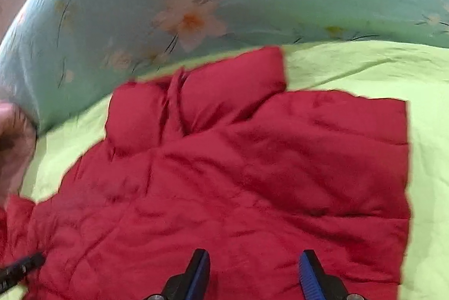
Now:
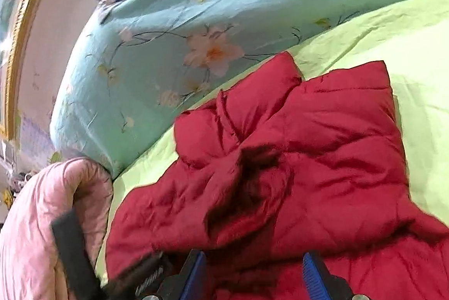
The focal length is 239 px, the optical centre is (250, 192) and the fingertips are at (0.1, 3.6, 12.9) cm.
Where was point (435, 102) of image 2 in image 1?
out of view
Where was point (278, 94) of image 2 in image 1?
[253, 97]
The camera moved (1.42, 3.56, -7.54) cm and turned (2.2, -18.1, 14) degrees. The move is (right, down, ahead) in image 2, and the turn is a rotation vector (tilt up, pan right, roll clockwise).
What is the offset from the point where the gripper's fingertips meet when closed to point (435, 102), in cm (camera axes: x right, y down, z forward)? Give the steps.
Match in image 1: out of view, so can't triangulate
Depth ≈ 17.0 cm
Right of the camera ≈ 18.2 cm
Down from the camera ≈ -8.9 cm
From the fingertips = (right, down, depth) - fingertips = (18.2, -8.9, 17.0) - (0.1, 3.6, 12.9) = (18.1, -12.5, 4.1) cm
If I closed now, would that point be between the fingertips? no
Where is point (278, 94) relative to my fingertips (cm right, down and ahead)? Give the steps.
Match in image 1: (253, 97)
Lens distortion: too large to triangulate
Depth ≈ 29.9 cm
Right of the camera ≈ 3.7 cm
Down from the camera ≈ -13.1 cm
From the fingertips = (right, down, depth) - fingertips = (3.7, -13.1, 29.9) - (0.1, 3.6, 12.9) = (3.6, -16.7, 17.0) cm
If I closed now, would that point be between the fingertips? no
